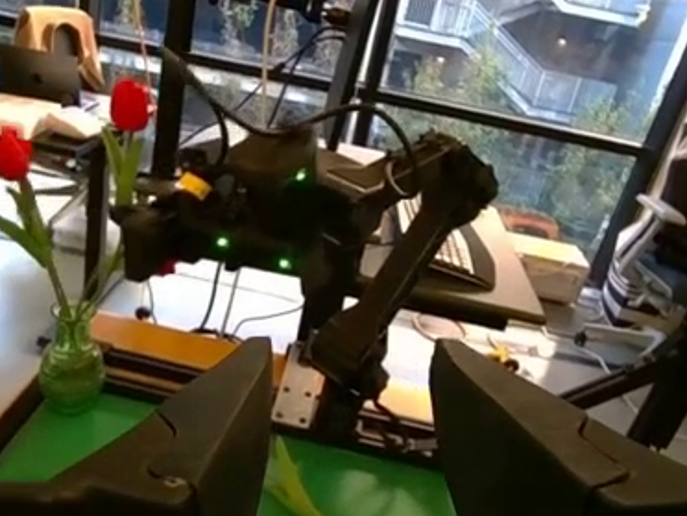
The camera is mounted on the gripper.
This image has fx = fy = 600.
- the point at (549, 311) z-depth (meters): 3.3
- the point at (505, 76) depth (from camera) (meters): 3.4
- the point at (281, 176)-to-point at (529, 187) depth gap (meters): 3.1
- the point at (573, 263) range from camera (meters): 3.4
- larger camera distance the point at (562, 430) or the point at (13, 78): point at (13, 78)
